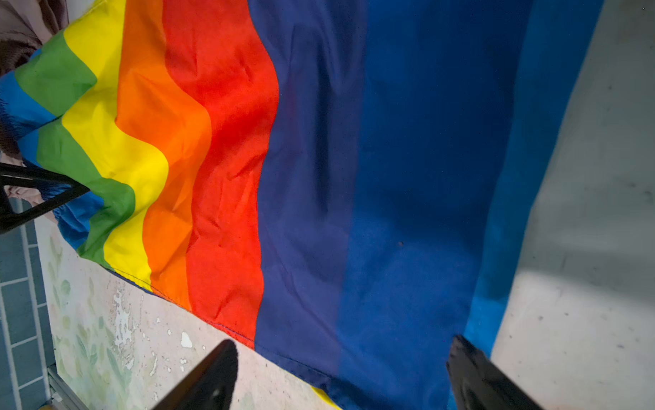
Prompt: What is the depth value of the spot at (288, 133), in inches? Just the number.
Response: 6.3

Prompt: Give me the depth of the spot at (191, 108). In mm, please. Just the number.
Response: 186

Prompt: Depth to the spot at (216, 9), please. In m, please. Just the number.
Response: 0.169

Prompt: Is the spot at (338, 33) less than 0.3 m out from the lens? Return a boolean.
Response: True

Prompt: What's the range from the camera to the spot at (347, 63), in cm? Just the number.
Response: 13.9

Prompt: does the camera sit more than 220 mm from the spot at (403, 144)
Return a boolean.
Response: False

